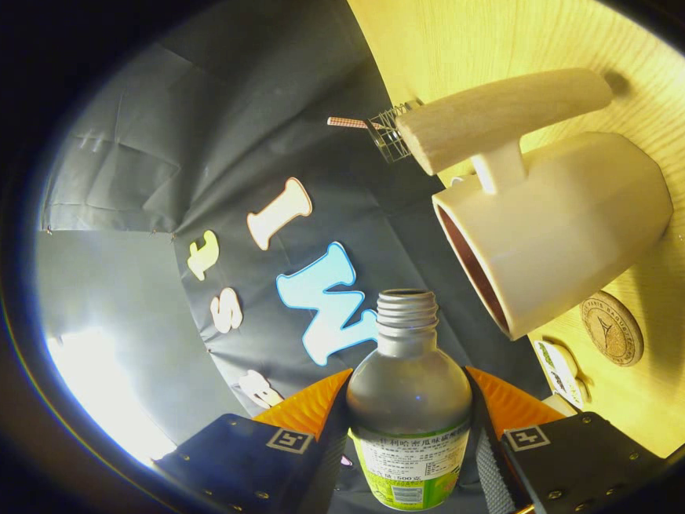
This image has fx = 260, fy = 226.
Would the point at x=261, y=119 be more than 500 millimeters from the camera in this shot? Yes.
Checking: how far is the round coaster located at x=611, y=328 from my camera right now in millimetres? ~107 millimeters.
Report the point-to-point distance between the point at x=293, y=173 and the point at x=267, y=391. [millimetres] ~934 millimeters.
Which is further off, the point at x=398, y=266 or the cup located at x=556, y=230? The point at x=398, y=266.
